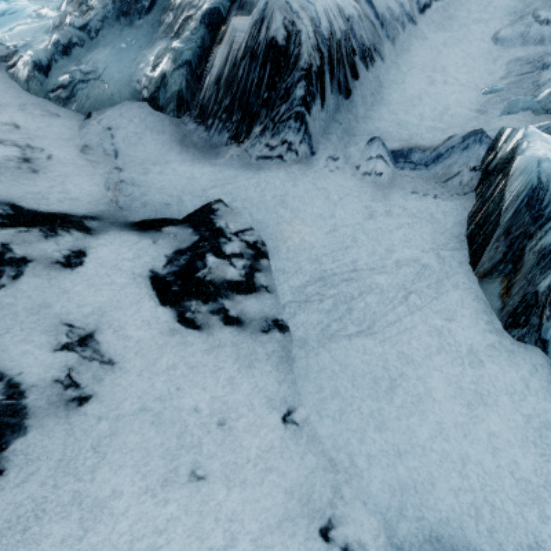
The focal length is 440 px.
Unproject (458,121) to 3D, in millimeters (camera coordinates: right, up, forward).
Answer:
(3543, 2912, 8850)

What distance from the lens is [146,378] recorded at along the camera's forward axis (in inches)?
182

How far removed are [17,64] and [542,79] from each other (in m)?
11.5

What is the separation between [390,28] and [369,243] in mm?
6270

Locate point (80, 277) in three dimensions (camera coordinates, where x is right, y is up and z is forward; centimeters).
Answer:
(-238, -6, 546)

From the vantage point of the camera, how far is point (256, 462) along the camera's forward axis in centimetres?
417

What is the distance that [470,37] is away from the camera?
10749 millimetres

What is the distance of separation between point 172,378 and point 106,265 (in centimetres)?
196

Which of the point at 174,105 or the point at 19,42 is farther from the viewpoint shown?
the point at 19,42

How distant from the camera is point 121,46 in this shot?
10.9m

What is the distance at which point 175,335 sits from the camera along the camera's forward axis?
5186mm

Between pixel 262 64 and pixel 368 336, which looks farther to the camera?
pixel 262 64

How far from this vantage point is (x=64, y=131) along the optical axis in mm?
9489

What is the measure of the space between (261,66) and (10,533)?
7.93m

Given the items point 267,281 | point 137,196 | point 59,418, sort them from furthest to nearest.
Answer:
point 137,196
point 267,281
point 59,418

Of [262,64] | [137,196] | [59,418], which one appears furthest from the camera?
[262,64]

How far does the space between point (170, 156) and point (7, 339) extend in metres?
5.55

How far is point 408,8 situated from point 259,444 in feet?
35.7

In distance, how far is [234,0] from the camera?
8.77 m

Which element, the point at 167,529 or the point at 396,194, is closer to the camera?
the point at 167,529

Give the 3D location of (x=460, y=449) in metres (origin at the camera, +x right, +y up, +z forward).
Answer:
(1.94, -1.83, 4.41)

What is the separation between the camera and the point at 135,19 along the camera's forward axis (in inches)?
440

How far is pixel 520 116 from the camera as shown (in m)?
8.49
